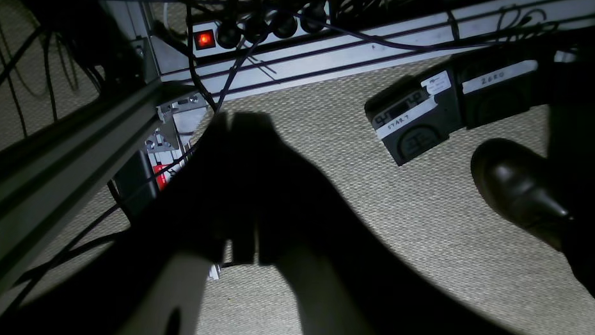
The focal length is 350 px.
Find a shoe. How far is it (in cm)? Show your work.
Location: (519, 187)
Edge pixels: (506, 220), (543, 158)
Size in pixels = sqrt((543 - 506)**2 + (220 - 158)**2) = 72 px
True size ~ 12.9 cm
Distance from the camera = focal length * true size / size in pixels = 350 * 12.9 / 72 = 62.7 cm
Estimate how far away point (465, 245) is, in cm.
78.7
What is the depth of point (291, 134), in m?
0.726
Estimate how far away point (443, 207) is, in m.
0.755
